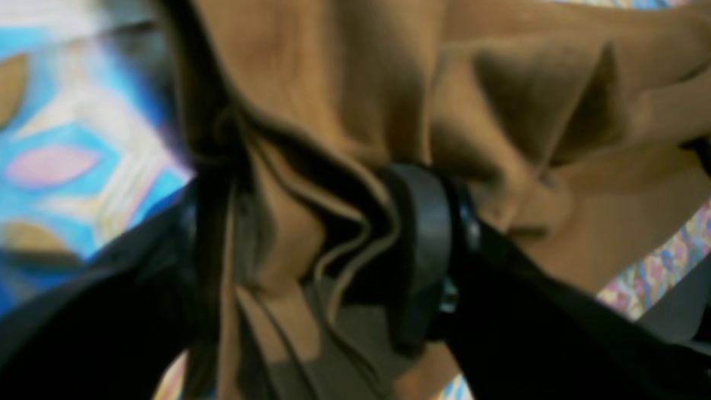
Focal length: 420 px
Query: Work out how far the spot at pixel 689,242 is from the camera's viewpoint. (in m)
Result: 0.325
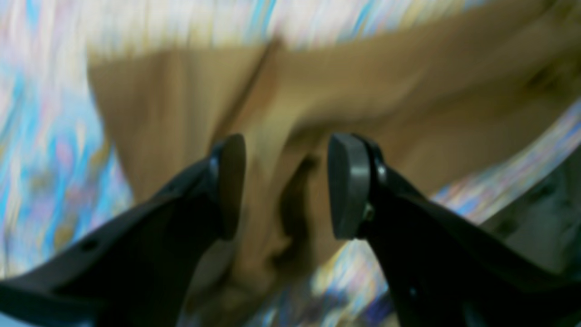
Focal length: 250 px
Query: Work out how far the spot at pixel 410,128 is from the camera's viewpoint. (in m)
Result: 0.224
